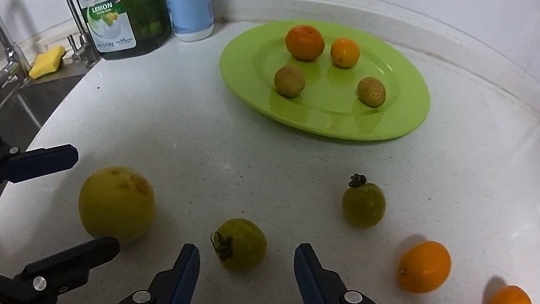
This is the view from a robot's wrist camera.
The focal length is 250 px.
<question>Coming at the green tomato at column 239, row 242 from the side opposite the sink tap at column 85, row 52: is that the left or right in the camera image?</question>
<answer>Right</answer>
<question>A cursor meant for the green tomato at column 239, row 242 was placed on the sink tap at column 85, row 52 by mistake. Which direction, as seen in this photo, corrects it: left or right?</question>
<answer>Right</answer>
<question>Suppose the lens is sharp at the distance of the green tomato at column 239, row 242. Is the sink tap at column 85, row 52 blurry from being behind the focus or in front of the focus?</question>
<answer>Behind the focus</answer>
